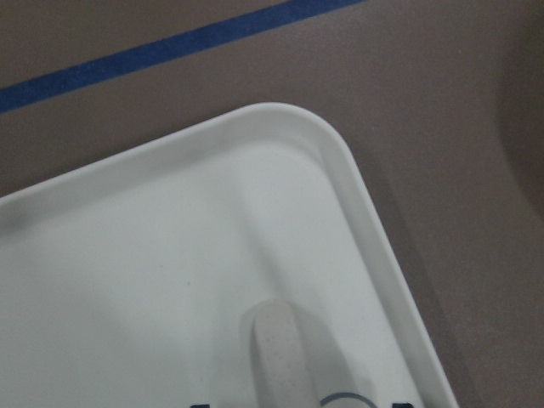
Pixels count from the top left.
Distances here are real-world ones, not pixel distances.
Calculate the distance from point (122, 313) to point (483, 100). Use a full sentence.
Point (122, 313) and point (483, 100) are 0.180 m apart.
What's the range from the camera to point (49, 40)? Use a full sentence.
In camera coordinates, point (49, 40) has a depth of 0.167 m.
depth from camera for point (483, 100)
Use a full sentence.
Measured from the camera, point (483, 100) is 0.178 m away.
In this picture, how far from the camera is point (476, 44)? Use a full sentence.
The depth of point (476, 44) is 0.181 m.
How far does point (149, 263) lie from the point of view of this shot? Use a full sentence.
The distance from the camera to point (149, 263) comes out to 0.160 m.
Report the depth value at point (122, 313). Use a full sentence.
Relative to the camera, point (122, 313) sits at a depth of 0.158 m.
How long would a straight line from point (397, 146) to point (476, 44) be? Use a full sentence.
A string stretched from point (397, 146) to point (476, 44) would measure 0.062 m.
